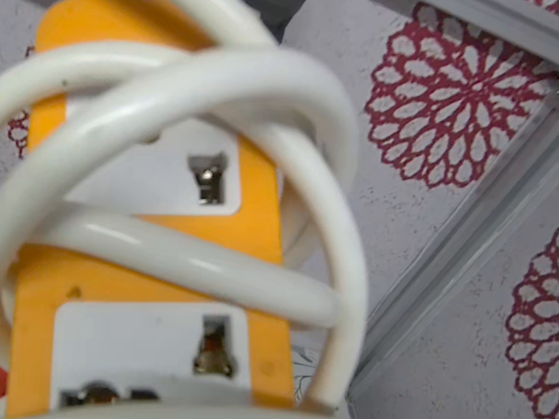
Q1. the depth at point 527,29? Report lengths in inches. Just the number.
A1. 21.0

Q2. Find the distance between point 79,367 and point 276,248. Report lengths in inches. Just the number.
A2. 1.5

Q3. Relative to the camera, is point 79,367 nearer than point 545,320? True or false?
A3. True

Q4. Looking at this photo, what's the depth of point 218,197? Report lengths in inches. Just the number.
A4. 3.5

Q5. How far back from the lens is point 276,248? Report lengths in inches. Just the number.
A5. 3.5

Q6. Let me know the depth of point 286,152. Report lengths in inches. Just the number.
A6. 3.5

